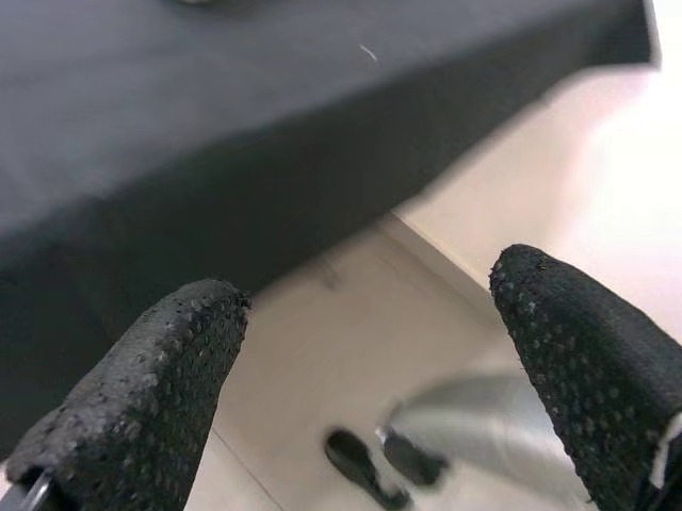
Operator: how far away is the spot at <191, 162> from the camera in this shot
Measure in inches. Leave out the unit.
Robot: 7.3
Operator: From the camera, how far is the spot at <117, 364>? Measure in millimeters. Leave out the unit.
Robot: 64
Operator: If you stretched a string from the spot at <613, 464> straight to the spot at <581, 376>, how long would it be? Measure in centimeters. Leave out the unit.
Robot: 1.3
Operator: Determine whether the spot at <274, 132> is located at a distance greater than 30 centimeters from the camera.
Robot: no
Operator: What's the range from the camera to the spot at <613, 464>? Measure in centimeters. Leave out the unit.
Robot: 6.3
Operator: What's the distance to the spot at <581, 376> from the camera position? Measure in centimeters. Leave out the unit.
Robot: 7.0
